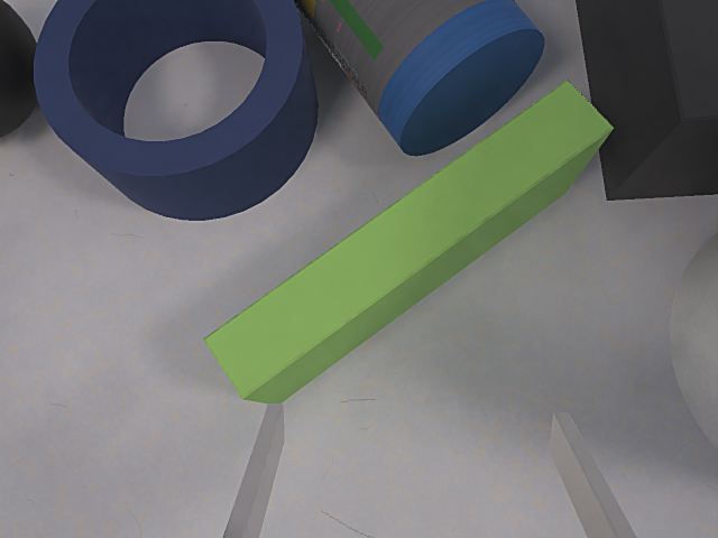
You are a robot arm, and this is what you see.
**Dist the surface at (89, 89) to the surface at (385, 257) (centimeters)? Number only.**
14.6

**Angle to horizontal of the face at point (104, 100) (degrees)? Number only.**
90

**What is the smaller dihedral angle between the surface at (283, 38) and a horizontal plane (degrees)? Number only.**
0

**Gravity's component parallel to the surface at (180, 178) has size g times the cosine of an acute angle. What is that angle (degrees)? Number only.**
1

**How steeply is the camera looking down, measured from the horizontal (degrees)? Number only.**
75

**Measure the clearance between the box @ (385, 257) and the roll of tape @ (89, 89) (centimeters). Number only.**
5.3

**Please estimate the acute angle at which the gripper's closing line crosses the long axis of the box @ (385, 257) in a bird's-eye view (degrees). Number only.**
38

